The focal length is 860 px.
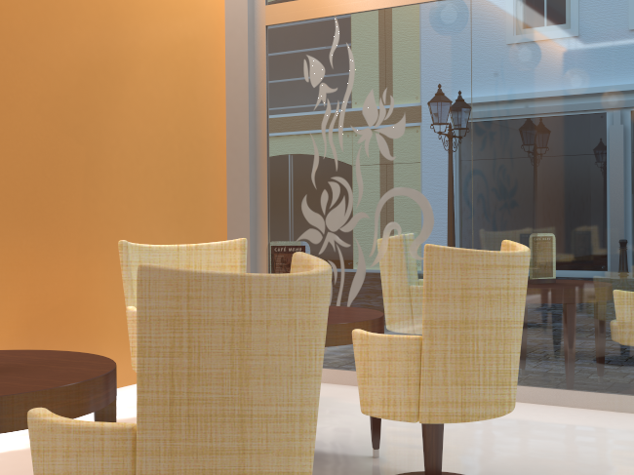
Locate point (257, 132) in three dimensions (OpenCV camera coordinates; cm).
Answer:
(-42, -75, 618)

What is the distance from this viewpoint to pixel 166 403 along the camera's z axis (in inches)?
71.2

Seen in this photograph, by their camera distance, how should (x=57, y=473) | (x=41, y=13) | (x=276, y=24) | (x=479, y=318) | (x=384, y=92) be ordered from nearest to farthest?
(x=57, y=473)
(x=479, y=318)
(x=41, y=13)
(x=384, y=92)
(x=276, y=24)

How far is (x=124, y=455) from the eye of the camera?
1825 mm

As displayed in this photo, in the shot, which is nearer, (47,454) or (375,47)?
(47,454)

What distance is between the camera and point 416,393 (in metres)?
3.20

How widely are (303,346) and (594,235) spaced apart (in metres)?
3.41

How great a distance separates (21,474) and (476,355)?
210cm

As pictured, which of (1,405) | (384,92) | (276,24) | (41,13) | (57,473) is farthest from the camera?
(276,24)

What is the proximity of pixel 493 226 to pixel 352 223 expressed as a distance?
988mm

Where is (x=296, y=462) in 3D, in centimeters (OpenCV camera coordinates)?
(-5, 52, 201)

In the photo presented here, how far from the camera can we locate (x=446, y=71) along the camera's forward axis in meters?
5.43

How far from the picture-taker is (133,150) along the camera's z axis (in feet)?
17.8

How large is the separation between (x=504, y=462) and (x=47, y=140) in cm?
298

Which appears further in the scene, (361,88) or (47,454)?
(361,88)

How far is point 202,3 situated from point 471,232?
2.46 metres

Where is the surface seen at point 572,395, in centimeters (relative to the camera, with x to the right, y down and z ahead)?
(150, 93, 504)

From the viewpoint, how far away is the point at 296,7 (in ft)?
19.7

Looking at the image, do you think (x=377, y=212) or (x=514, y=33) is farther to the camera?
(x=377, y=212)

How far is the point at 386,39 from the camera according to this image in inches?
222

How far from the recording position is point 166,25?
18.7 ft

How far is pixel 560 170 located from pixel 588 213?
303mm

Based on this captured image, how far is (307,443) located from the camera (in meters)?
2.06
